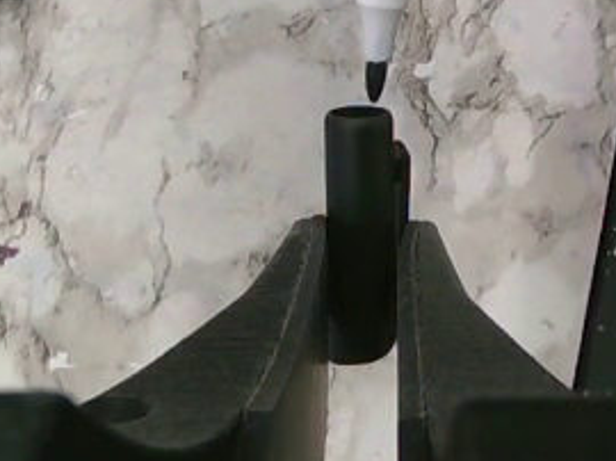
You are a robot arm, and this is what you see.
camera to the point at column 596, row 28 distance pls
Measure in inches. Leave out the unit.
12.2
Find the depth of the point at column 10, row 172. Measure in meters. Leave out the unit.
0.348
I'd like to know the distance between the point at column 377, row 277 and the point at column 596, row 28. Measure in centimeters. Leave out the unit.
20.5
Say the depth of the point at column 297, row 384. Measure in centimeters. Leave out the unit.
8.9
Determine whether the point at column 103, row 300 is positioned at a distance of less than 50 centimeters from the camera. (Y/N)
Y
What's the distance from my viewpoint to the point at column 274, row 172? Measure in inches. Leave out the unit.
12.9
